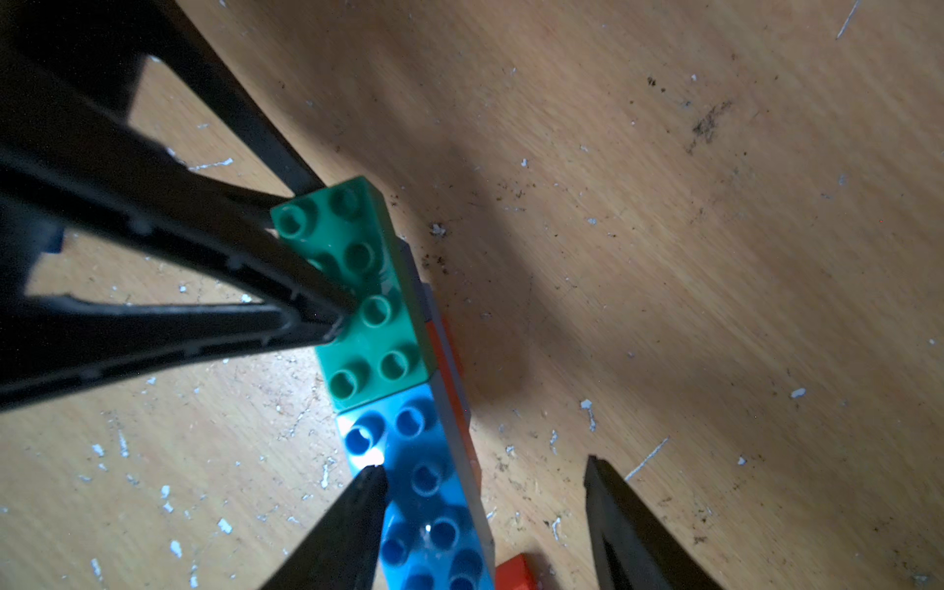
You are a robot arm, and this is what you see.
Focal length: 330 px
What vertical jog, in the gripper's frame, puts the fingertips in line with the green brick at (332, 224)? 60 millimetres up
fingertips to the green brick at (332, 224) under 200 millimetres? Yes
